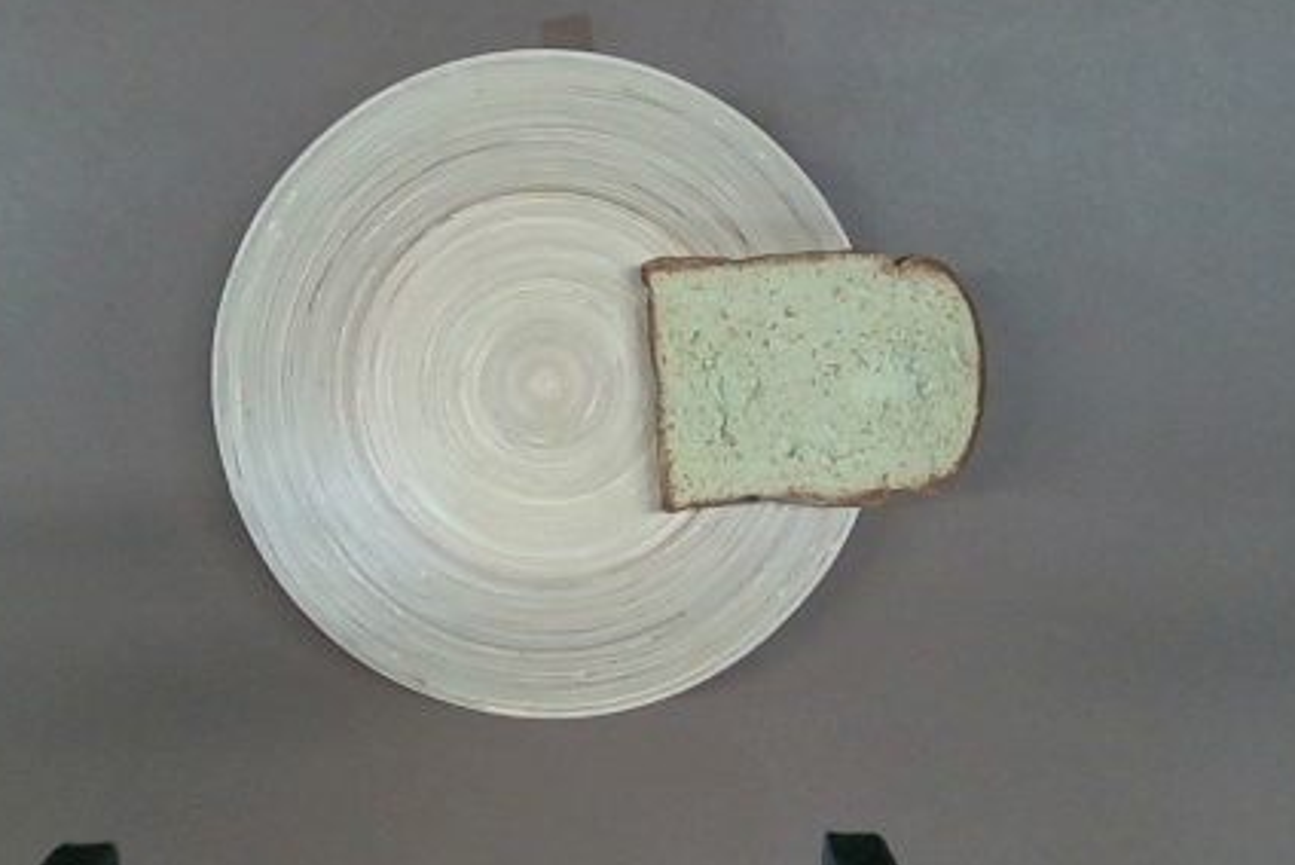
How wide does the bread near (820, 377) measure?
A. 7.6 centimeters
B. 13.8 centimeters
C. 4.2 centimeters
B.
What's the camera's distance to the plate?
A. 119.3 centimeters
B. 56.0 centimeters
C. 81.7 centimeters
B.
